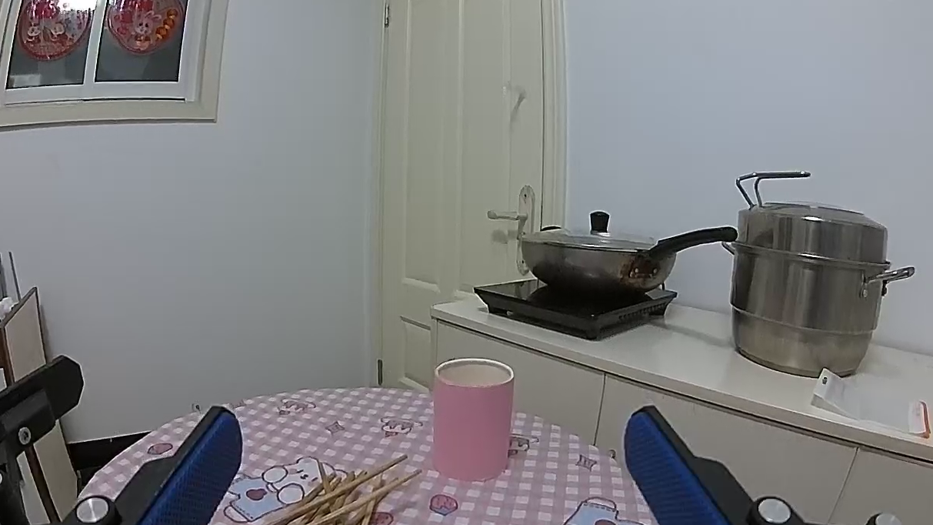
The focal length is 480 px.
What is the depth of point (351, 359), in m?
2.06
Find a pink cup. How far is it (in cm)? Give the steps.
Position in the image: (474, 392)
Edges: (433, 419), (511, 419)
Span in pixels = 511 - 433 = 78 px
Actual span ≈ 7.7 cm
Depth = focal length × actual span / span in pixels = 480 × 7.7 / 78 = 47.4 cm
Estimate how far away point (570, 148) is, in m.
1.21
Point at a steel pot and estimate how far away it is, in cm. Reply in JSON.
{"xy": [598, 260], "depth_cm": 77.6}
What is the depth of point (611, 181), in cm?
112.0
